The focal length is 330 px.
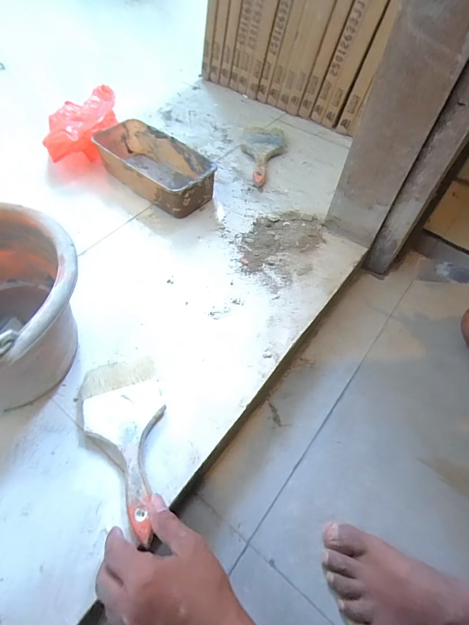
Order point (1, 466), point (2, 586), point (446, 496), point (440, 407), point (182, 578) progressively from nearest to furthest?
point (182, 578), point (2, 586), point (1, 466), point (446, 496), point (440, 407)

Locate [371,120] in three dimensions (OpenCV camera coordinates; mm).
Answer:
(188, -264, 448)

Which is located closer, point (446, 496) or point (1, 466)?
point (1, 466)

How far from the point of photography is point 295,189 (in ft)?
2.228

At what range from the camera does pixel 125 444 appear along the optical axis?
0.379 meters

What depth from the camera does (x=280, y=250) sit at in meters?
0.580

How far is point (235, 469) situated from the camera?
17.18 inches

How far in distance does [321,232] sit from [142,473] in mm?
489

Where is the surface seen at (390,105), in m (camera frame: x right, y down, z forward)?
(0.202, -0.268, 0.421)

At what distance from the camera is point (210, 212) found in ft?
2.076

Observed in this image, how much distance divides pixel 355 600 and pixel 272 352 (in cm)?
29.0

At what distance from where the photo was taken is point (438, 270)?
0.472 meters

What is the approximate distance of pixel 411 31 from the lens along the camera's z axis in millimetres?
365

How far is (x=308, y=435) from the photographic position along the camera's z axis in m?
0.461

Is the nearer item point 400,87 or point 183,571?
point 183,571

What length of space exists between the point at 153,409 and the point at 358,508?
0.947 ft

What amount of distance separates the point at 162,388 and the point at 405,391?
0.365 metres

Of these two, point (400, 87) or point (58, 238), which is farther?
point (400, 87)

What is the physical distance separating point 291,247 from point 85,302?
1.176 ft

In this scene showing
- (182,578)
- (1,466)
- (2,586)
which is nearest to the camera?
(182,578)

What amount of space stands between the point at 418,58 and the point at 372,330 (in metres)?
0.371

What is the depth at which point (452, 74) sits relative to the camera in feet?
1.218

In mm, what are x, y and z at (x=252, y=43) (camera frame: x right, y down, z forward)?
(44, -655, 794)
